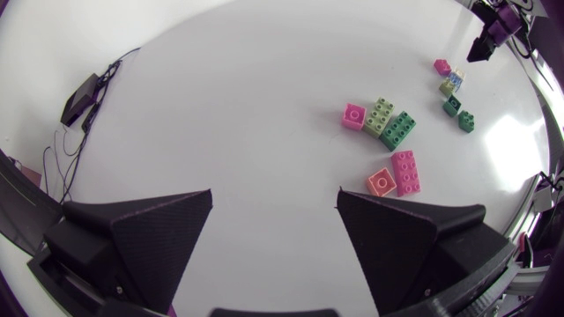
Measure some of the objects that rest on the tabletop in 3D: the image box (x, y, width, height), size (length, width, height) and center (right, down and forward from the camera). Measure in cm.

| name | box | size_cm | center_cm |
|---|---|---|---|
| pink toy brick | [391, 151, 29, 45] | [6.1, 3.4, 2.1] | [17.8, 2.5, 25.0] |
| dark green toy brick | [380, 111, 36, 40] | [6.7, 3.2, 2.3] | [17.8, -3.9, 27.1] |
| dark green toy brick | [362, 98, 33, 40] | [6.5, 3.3, 2.4] | [15.0, -5.9, 28.2] |
| pink toy brick | [342, 104, 24, 26] | [3.7, 3.3, 2.2] | [11.0, -5.9, 28.8] |

